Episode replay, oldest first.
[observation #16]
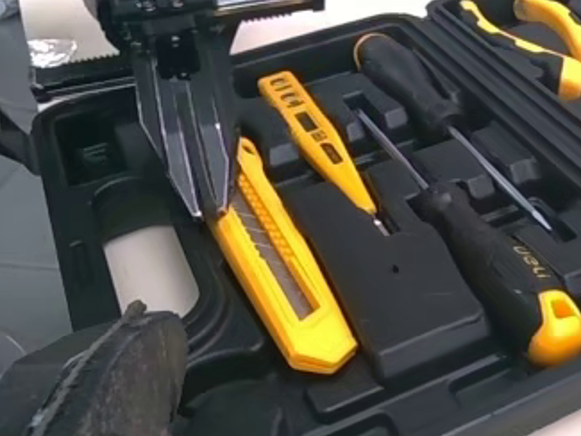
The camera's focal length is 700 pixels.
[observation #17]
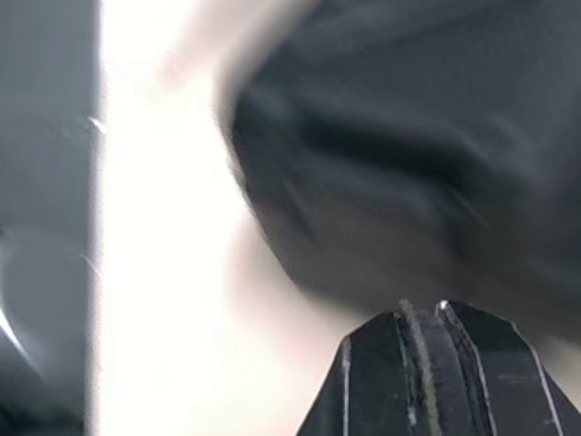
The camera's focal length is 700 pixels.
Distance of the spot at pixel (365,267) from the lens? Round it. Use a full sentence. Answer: The spot at pixel (365,267) appears at a camera distance of 14cm.
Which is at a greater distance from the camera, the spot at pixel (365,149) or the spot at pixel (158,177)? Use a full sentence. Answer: As for the spot at pixel (365,149) and the spot at pixel (158,177), the farther away is the spot at pixel (158,177).
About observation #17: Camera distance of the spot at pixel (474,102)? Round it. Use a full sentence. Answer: The spot at pixel (474,102) lies at roughly 11cm from the camera.
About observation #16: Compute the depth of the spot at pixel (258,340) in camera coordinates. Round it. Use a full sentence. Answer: The camera sees the spot at pixel (258,340) at a depth of 22cm.
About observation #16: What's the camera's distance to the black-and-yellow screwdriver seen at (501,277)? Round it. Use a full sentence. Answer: Relative to the camera, the black-and-yellow screwdriver seen at (501,277) sits at a depth of 22cm.
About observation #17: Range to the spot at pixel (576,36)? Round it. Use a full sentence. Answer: The distance from the camera to the spot at pixel (576,36) is 11cm.
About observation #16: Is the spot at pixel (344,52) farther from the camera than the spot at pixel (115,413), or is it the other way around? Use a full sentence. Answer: Comparing how far the spot at pixel (344,52) and the spot at pixel (115,413) are from the camera, the farther is the spot at pixel (344,52).
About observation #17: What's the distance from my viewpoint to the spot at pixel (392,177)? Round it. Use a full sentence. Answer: The spot at pixel (392,177) appears at a camera distance of 11cm.
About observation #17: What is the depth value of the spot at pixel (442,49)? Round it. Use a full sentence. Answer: The distance between the camera and the spot at pixel (442,49) comes out to 12cm.
